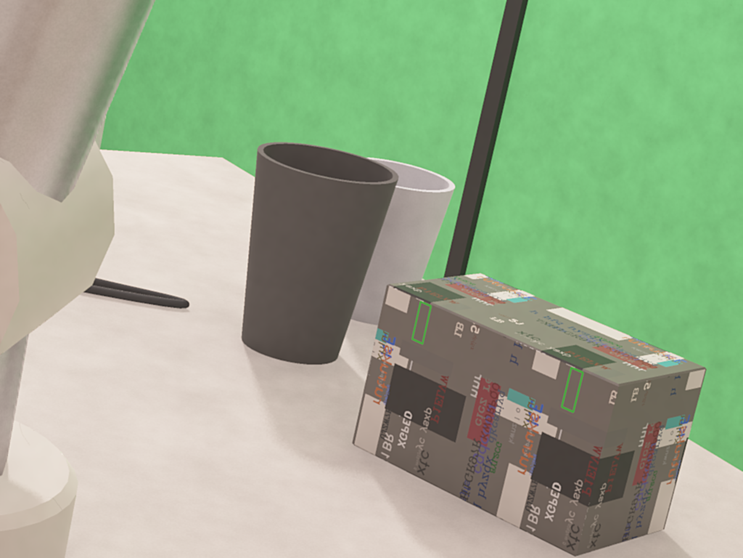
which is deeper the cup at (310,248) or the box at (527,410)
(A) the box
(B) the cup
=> (B) the cup
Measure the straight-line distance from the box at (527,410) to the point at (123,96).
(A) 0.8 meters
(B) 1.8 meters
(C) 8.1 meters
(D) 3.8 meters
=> (D) 3.8 meters
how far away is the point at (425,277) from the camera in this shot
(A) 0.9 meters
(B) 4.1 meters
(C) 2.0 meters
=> (B) 4.1 meters
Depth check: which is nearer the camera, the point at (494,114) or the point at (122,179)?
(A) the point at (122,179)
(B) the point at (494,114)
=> (A) the point at (122,179)
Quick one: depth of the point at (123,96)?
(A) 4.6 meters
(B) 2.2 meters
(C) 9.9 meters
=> (A) 4.6 meters
